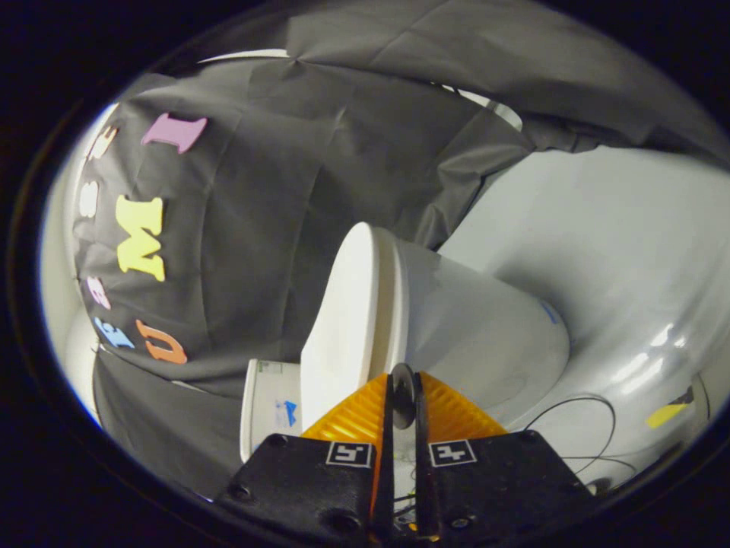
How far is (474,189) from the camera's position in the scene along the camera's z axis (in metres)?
0.82

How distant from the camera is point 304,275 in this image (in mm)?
1046

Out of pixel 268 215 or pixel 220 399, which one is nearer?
pixel 268 215

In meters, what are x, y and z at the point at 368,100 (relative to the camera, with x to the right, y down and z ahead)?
(-0.025, -0.666, 0.617)

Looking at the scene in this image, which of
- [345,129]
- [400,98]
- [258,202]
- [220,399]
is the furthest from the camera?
[220,399]

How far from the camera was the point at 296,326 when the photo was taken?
1.18 metres

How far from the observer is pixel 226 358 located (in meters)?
1.15

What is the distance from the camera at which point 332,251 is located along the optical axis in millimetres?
1024

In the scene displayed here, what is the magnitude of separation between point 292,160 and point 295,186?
0.11 m

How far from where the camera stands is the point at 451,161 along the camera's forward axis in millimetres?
793

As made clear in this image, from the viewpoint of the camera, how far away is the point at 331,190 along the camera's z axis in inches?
34.88

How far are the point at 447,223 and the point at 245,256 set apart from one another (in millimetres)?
859

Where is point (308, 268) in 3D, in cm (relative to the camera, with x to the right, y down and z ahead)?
(-24.5, -2.8, 103.5)

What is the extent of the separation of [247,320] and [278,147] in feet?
2.90

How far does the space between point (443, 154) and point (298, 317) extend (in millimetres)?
1041

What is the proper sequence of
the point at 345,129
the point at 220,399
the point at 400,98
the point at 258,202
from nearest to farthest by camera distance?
the point at 400,98
the point at 345,129
the point at 258,202
the point at 220,399

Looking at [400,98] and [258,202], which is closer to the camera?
[400,98]

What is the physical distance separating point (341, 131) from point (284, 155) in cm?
23.1

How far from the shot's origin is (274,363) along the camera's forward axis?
1.992 ft

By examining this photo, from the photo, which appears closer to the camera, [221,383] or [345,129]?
[345,129]

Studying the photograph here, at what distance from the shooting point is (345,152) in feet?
2.58

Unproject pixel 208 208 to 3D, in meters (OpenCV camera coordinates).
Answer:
(-0.630, -0.287, 0.783)

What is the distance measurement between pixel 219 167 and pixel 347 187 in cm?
53.1
